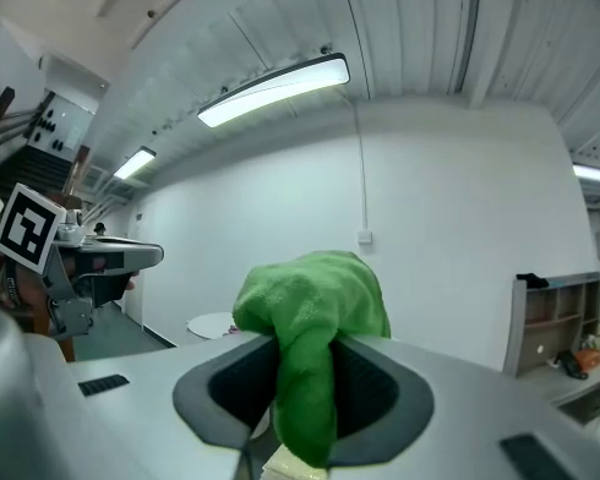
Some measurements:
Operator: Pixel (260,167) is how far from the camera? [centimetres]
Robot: 164.3
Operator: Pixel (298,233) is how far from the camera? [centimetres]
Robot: 136.1
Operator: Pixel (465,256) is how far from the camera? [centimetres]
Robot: 88.2
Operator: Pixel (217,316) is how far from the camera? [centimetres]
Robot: 109.5
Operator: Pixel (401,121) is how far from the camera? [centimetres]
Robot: 118.1
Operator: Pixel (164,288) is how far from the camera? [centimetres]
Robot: 197.5
